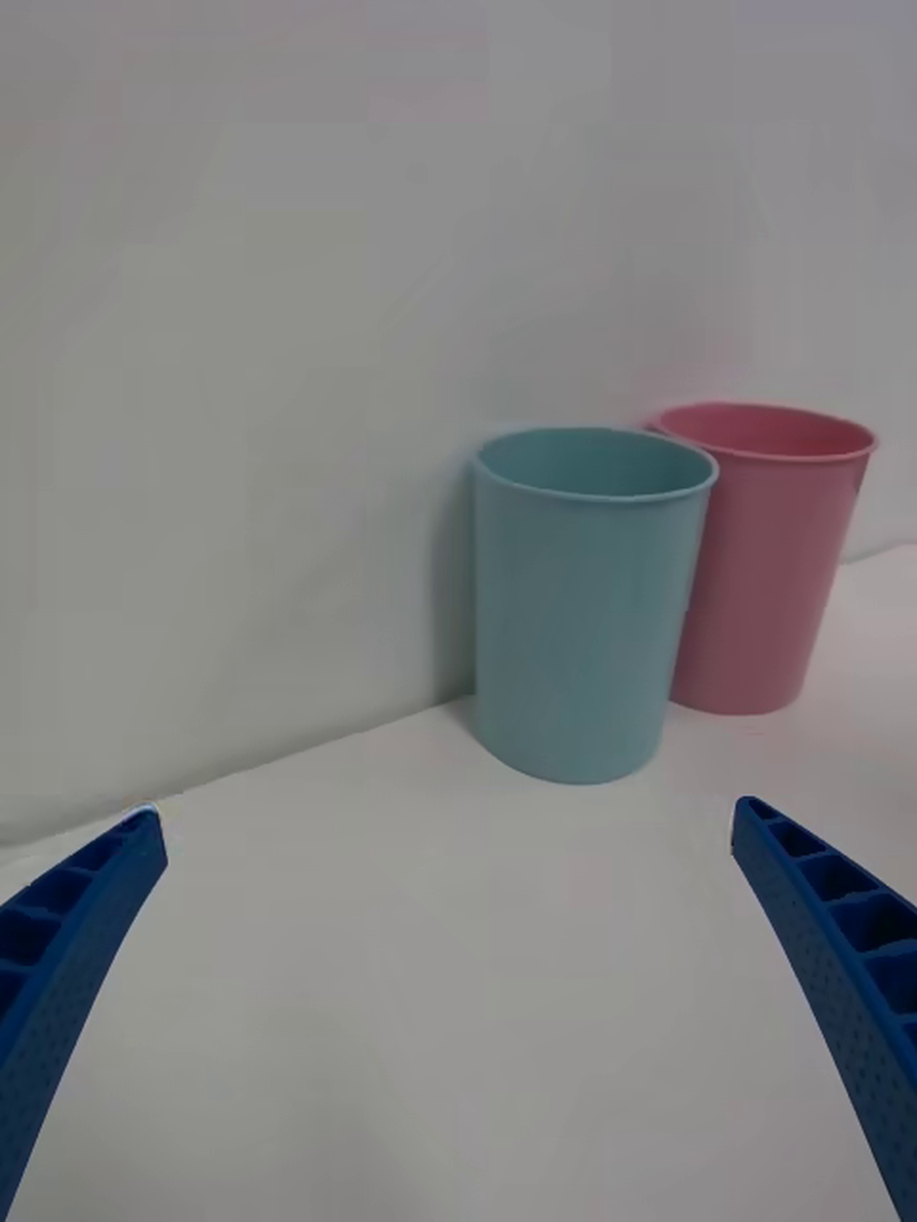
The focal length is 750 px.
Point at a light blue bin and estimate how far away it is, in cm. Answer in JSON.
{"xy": [583, 575], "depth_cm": 46.9}
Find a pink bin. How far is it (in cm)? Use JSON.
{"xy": [782, 506], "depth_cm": 53.5}
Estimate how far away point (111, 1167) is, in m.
0.328
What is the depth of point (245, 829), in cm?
50.8
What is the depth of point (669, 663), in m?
0.541
